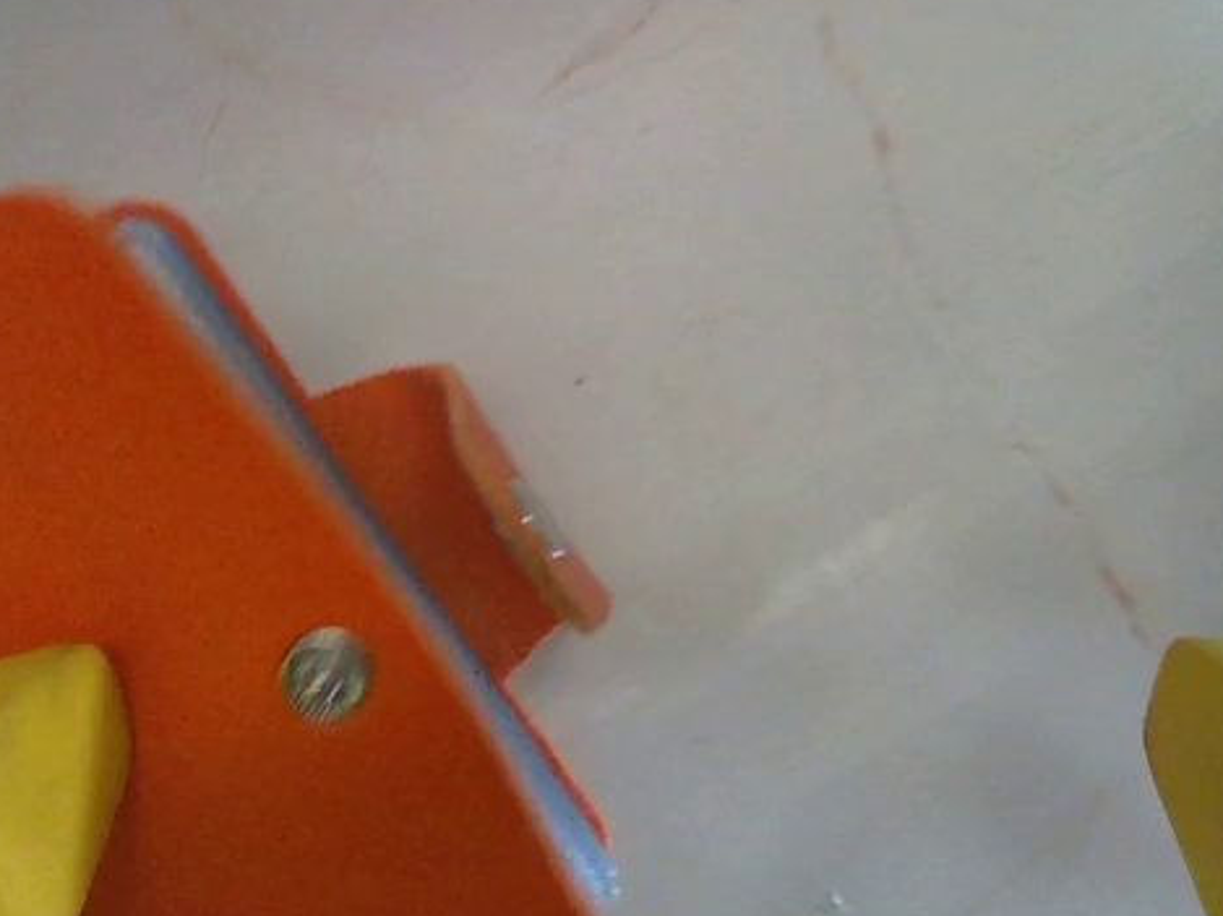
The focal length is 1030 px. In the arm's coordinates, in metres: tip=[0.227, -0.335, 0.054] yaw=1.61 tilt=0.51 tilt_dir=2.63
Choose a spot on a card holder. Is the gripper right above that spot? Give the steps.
Card holder: pixel (43, 525)
Where the gripper would land: (557, 598)
Offset right in the image ~ -0.051 m
Offset up in the image ~ 0.017 m
Image right, in the arm's axes = (cos(yaw), sin(yaw)) = (cos(1.61), sin(1.61)) = (-0.039, 0.999)
Image up, in the arm's axes = (-sin(yaw), cos(yaw)) = (-0.999, -0.039)
Move = offset right * image right + offset up * image up = -0.051 * (-0.039, 0.999) + 0.017 * (-0.999, -0.039) = (-0.015, -0.052) m
New position = tip + move = (0.227, -0.335) + (-0.015, -0.052) = (0.212, -0.387) m
Distance to move = sqrt((-0.015)**2 + (-0.052)**2) = 0.054 m
Lined up (within 0.02 m)? 0.054 >= 0.02, so no
